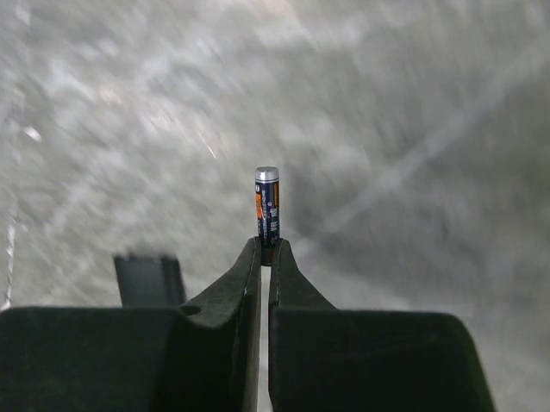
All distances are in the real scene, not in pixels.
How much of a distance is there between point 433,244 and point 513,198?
40mm

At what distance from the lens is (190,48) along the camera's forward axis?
0.147 m

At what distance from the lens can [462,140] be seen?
0.142 meters

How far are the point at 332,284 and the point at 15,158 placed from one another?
18.5cm

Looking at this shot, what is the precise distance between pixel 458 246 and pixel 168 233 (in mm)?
149

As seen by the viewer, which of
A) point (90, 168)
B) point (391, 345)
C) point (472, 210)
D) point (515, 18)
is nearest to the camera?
point (391, 345)

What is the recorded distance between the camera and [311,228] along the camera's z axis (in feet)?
0.561

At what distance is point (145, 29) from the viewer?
0.147 meters

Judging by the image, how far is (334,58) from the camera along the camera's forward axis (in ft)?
0.455

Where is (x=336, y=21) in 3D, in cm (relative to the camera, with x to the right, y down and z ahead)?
(2.5, -7.3, 13.3)

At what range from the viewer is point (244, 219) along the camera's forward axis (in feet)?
0.575

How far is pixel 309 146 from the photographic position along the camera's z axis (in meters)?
0.155

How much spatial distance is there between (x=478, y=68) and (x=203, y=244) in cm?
15.1

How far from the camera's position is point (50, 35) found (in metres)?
0.155

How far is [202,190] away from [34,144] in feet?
0.306

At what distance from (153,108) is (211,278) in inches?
3.80

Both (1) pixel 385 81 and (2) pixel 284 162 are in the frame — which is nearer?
(1) pixel 385 81

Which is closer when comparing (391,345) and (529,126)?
(391,345)

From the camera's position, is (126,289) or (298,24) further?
(126,289)

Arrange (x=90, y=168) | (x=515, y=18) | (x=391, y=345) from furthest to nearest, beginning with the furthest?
(x=90, y=168), (x=515, y=18), (x=391, y=345)

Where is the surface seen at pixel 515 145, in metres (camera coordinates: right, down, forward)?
(0.101, -0.026, 0.140)

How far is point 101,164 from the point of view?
0.581 ft

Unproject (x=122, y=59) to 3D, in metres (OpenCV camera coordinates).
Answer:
(-0.069, -0.067, 0.154)
